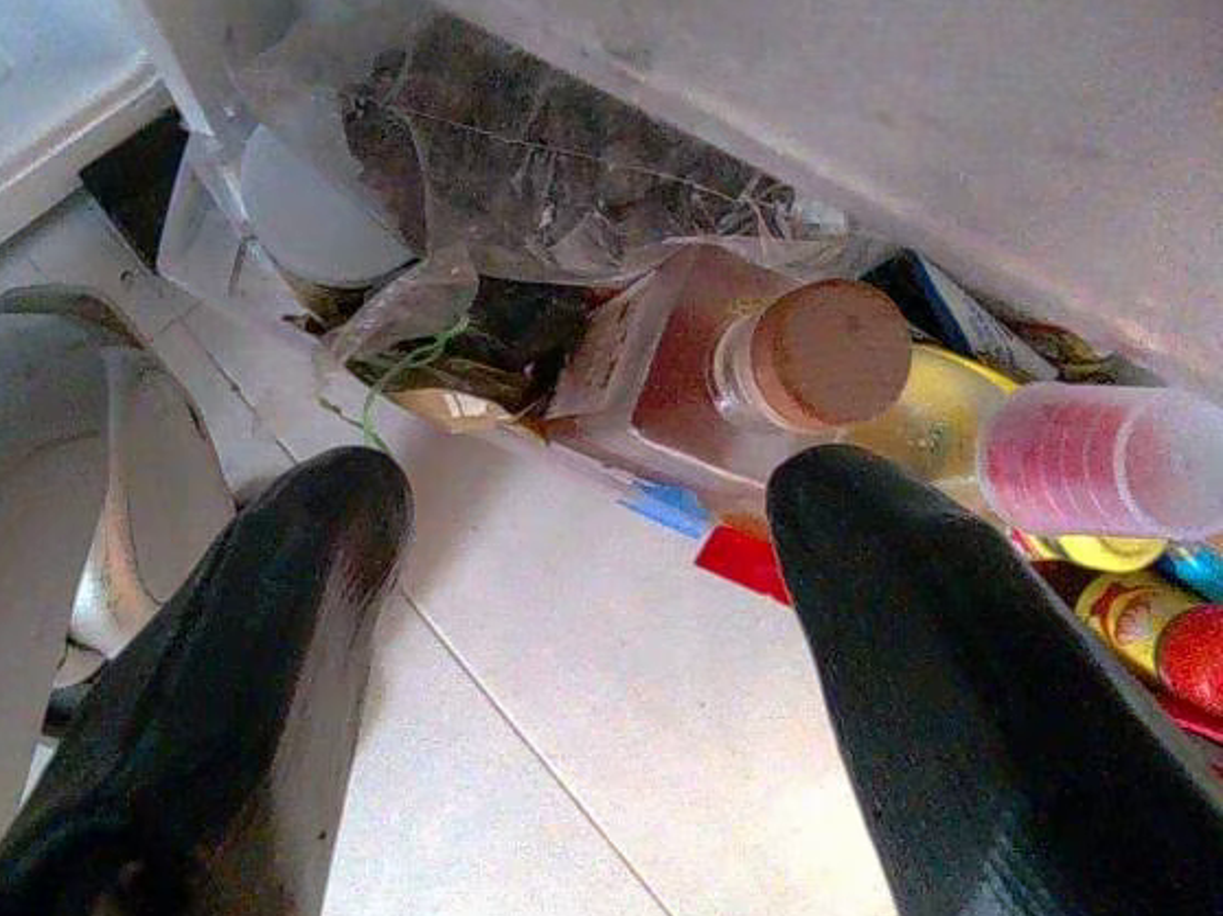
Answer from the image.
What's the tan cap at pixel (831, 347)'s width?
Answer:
3.4 centimeters
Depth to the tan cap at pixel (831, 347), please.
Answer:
18.9 centimeters
